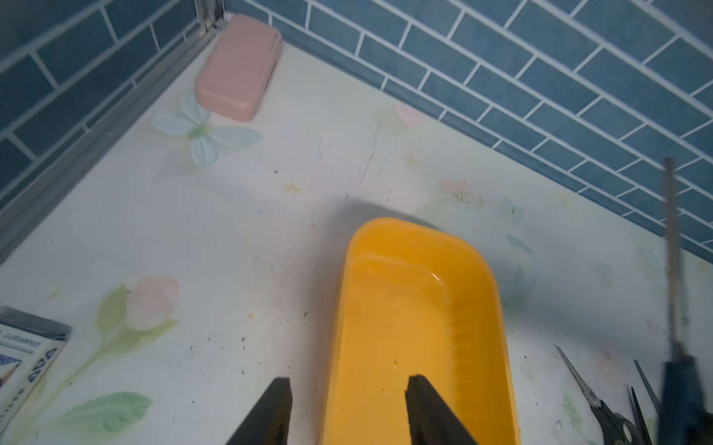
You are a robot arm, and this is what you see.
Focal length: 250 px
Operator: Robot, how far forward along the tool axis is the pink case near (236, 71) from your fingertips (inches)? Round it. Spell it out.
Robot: Thirteen inches
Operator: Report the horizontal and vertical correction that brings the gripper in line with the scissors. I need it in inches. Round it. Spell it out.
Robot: Thirteen inches to the right / ten inches down
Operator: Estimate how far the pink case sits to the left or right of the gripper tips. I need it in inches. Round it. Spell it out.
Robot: Six inches to the left
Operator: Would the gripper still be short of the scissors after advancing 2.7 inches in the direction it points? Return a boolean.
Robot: True
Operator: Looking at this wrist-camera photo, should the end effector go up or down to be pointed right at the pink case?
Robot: Up
